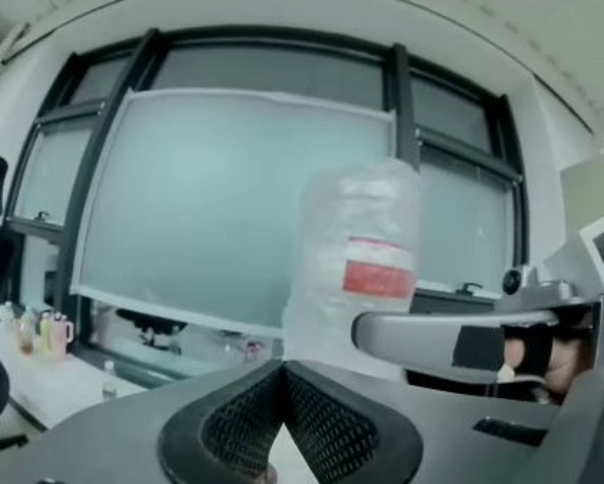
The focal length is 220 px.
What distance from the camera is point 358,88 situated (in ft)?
3.871

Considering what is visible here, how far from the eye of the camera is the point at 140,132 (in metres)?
0.966

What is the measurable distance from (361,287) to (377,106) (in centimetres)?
124.5

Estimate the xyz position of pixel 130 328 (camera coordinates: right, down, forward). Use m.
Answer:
(-0.955, 0.485, 0.942)

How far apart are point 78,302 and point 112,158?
2.848ft

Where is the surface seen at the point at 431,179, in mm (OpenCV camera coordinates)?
(678, -327, 1049)

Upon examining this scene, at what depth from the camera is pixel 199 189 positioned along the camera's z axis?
0.955 metres

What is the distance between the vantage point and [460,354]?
85mm

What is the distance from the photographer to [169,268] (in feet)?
2.969

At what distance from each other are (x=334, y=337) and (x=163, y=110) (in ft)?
4.584

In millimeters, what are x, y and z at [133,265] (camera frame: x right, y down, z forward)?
(-835, 111, 889)

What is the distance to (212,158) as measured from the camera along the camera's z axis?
978mm

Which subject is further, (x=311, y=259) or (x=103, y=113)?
(x=103, y=113)

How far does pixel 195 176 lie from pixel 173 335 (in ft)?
2.728

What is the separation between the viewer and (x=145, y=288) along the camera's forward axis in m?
0.884

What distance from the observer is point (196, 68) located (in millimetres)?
1120

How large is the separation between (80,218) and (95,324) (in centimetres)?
65.1

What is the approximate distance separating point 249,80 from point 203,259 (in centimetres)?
109.0

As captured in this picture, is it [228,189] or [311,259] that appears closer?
[311,259]

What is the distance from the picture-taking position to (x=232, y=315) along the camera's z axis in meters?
0.912

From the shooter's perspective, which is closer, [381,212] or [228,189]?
[381,212]
